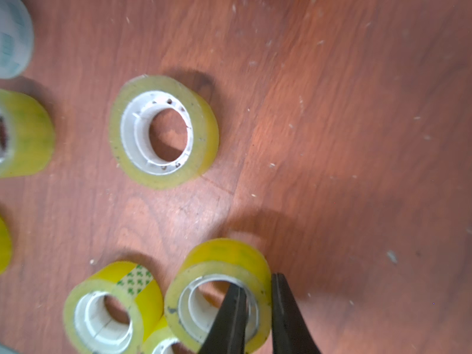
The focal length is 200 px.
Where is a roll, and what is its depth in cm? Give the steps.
Location: (148, 95)
Edge pixels: (138, 182), (186, 87)
Span in pixels = √((186 − 138)² + (182 − 87)²) = 106 px
Physical span ≈ 4.7 cm
Distance from the camera = focal length × physical span ÷ span in pixels = 200 × 4.7 ÷ 106 = 8.9 cm
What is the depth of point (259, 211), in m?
0.11
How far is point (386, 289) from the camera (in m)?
0.10
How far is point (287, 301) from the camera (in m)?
0.08
